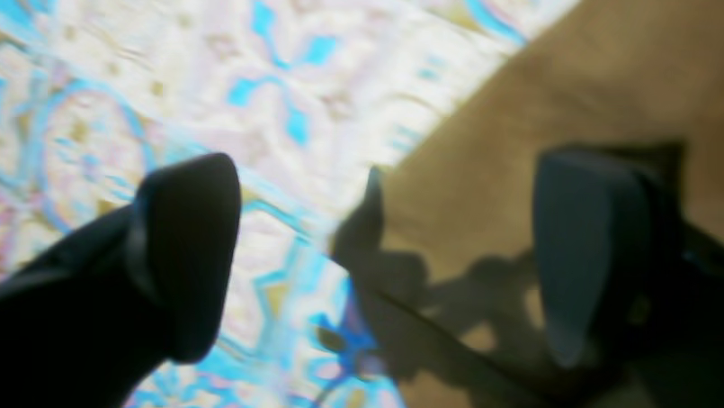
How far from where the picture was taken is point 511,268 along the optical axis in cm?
17.3

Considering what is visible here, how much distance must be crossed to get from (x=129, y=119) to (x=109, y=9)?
0.053m

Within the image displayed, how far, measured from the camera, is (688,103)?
0.146m

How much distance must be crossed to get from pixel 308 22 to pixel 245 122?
0.169ft

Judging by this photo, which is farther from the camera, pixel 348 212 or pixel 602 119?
pixel 348 212

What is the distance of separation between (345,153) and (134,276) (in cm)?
13.2

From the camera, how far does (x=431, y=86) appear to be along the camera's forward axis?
0.182m

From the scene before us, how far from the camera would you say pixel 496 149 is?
0.564 ft

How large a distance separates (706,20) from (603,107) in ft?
0.125

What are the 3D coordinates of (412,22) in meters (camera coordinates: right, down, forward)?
(0.019, -0.067, 0.182)

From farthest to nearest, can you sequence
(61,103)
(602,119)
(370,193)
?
(61,103) > (370,193) > (602,119)

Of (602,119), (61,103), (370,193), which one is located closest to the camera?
(602,119)

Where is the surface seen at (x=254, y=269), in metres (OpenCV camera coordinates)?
(-0.049, 0.030, 0.229)

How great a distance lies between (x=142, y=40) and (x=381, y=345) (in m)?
0.181

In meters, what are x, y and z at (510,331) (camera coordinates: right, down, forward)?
(0.055, 0.047, 0.176)

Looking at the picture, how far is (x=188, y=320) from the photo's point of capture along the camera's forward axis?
0.279 feet

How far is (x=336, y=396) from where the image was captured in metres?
0.215

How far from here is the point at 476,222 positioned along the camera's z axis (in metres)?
0.178

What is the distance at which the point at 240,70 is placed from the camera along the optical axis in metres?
0.220

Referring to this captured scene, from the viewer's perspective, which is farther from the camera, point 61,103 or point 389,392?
point 61,103

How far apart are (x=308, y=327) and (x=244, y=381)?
51mm

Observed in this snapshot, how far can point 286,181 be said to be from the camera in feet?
0.707

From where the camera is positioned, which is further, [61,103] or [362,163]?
[61,103]
